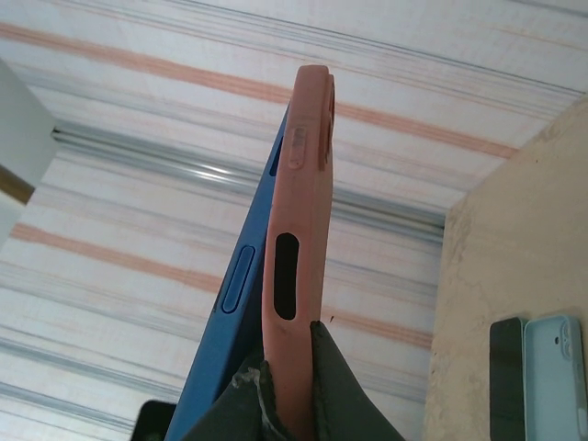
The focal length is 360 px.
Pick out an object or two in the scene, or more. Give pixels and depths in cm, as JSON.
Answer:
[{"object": "pink phone case", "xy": [299, 230], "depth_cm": 8.3}, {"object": "blue phone", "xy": [241, 303], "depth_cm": 8.9}]

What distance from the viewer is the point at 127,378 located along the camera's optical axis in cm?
71.4

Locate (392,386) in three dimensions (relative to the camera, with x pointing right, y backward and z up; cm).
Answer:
(20.3, -72.3, -33.8)

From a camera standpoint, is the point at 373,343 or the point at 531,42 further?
the point at 373,343

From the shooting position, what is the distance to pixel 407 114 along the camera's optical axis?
0.551m

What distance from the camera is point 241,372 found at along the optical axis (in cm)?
7.1

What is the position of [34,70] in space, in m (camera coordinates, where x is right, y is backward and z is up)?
(-0.501, -0.698, 0.288)

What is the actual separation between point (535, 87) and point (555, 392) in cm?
35.1

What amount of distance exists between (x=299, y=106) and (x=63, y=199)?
2.980ft

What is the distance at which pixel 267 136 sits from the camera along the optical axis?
2.314ft

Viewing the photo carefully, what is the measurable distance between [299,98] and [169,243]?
76.1cm

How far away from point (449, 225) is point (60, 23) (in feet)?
2.585

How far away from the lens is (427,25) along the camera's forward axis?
41.0 centimetres

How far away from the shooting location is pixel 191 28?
0.506 meters

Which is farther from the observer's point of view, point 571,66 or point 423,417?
point 423,417

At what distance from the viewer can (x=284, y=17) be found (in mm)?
450

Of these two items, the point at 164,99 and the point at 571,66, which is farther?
the point at 164,99

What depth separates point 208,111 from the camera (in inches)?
26.68
